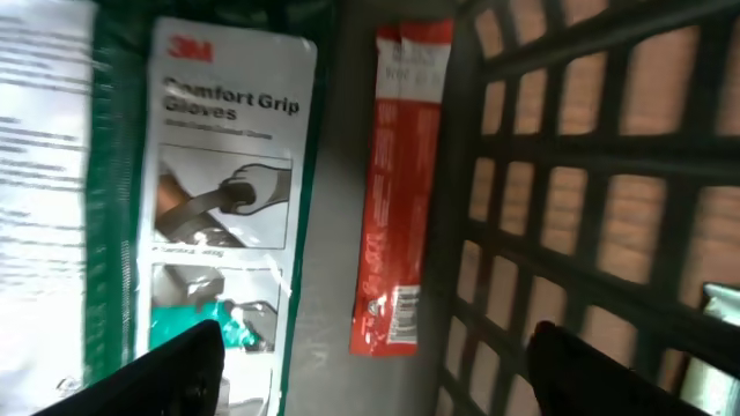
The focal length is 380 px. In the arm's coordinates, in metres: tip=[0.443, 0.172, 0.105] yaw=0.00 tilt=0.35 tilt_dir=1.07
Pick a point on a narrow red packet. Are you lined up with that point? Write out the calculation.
Narrow red packet: pixel (398, 184)
Spot straight below the gripper: (339, 256)
Offset right in the image ~ 0.027 m
Offset up in the image ~ 0.033 m
Image right, in the arm's axes = (cos(yaw), sin(yaw)) = (cos(0.00), sin(0.00)) = (1.000, 0.000)
Image up, in the arm's axes = (-sin(yaw), cos(yaw)) = (0.000, 1.000)
Move = offset right * image right + offset up * image up = 0.027 * (1.000, 0.000) + 0.033 * (0.000, 1.000) = (0.027, 0.033) m
New position = tip + move = (0.443, 0.172) + (0.027, 0.033) = (0.470, 0.205) m
Length of the move = sqrt(0.027**2 + 0.033**2) = 0.043 m
Lined up (within 0.02 m)? 0.043 >= 0.02, so no
